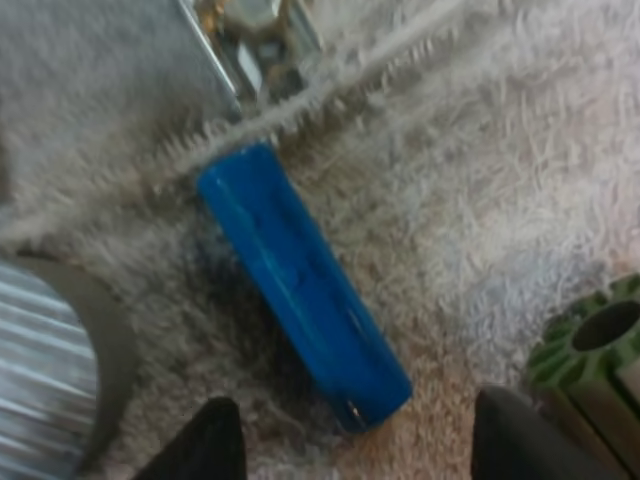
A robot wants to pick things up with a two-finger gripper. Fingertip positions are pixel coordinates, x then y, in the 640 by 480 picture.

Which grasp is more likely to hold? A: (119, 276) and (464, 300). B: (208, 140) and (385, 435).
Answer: B

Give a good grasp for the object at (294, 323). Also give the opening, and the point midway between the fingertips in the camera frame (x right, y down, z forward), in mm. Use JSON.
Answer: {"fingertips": [[221, 328], [377, 235]], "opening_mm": 41, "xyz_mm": [-7, 7, 139]}

